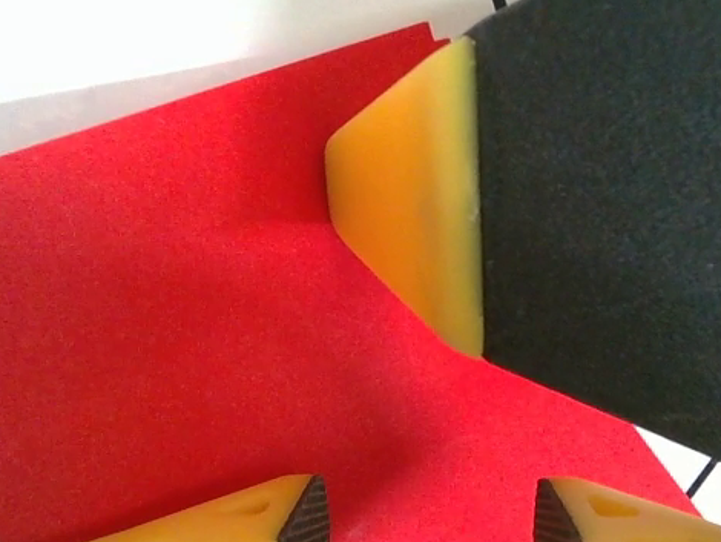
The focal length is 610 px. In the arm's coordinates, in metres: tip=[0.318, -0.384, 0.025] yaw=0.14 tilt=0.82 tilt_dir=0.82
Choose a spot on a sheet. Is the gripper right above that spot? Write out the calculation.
Sheet: pixel (166, 310)
Spot straight below the gripper: (378, 482)
Error right in the image ≈ -0.035 m
Error up in the image ≈ 0.030 m
Image right, in the arm's axes = (cos(yaw), sin(yaw)) = (cos(0.14), sin(0.14)) = (0.990, 0.140)
Image up, in the arm's axes = (-sin(yaw), cos(yaw)) = (-0.140, 0.990)
Move = error right * image right + error up * image up = -0.035 * (0.990, 0.140) + 0.030 * (-0.140, 0.990) = (-0.039, 0.025) m
New position = tip + move = (0.318, -0.384) + (-0.039, 0.025) = (0.279, -0.359) m
Length of the move = sqrt((-0.039)^2 + 0.025^2) = 0.046 m
Lined up (within 0.02 m)? 0.046 >= 0.02, so no
